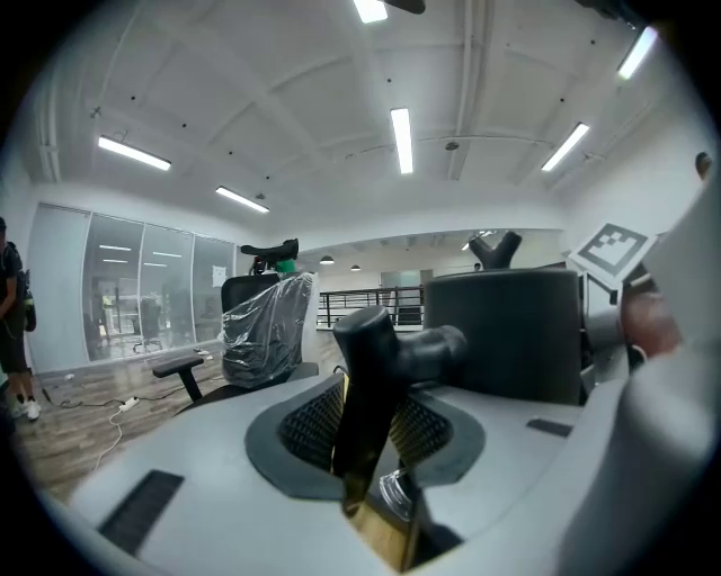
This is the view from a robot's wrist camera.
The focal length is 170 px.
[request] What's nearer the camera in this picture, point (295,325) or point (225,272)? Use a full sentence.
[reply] In the comparison between point (295,325) and point (225,272), the closer to the camera is point (295,325).
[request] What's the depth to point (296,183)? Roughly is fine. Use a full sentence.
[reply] Seen from the camera, point (296,183) lies at a depth of 3.7 m.
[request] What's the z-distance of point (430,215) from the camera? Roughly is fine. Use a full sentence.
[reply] The picture puts point (430,215) at a depth of 3.3 m.
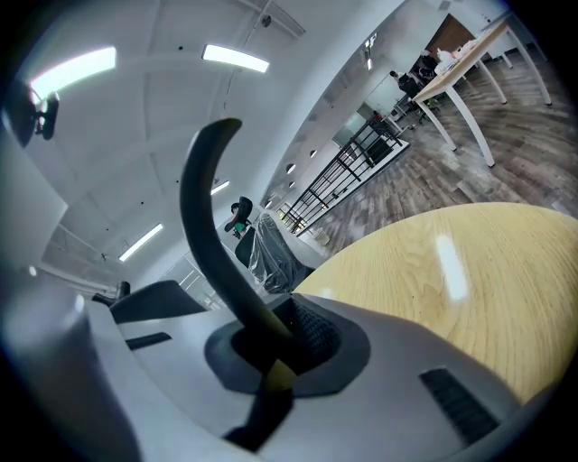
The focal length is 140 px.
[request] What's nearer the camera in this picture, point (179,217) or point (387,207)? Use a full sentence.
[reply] In the comparison between point (179,217) and point (387,207), the closer to the camera is point (387,207).
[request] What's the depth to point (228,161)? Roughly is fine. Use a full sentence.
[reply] Seen from the camera, point (228,161) lies at a depth of 4.4 m.
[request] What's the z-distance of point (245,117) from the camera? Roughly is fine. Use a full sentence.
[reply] The picture puts point (245,117) at a depth of 3.1 m.
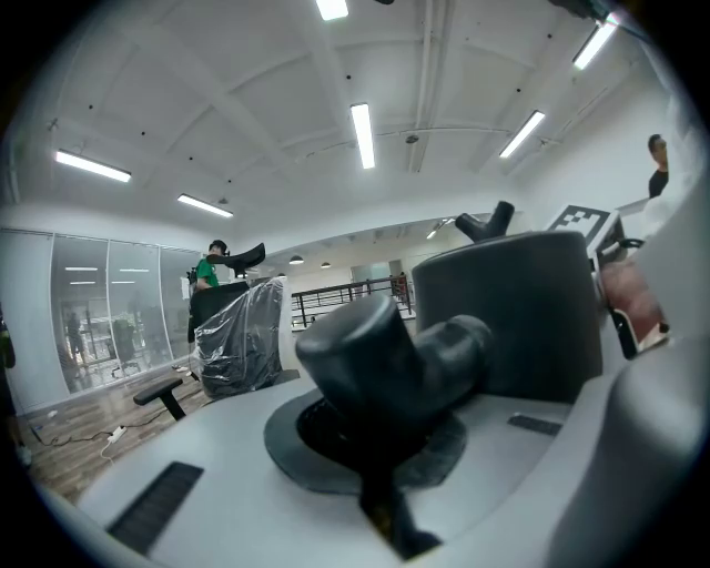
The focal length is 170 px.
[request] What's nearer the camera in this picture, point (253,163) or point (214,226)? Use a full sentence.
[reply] In the comparison between point (253,163) and point (214,226), the closer to the camera is point (253,163).
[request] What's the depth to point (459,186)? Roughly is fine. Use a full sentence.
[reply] Seen from the camera, point (459,186) lies at a depth of 3.2 m.
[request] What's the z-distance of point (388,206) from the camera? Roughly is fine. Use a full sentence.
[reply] The picture puts point (388,206) at a depth of 3.5 m.
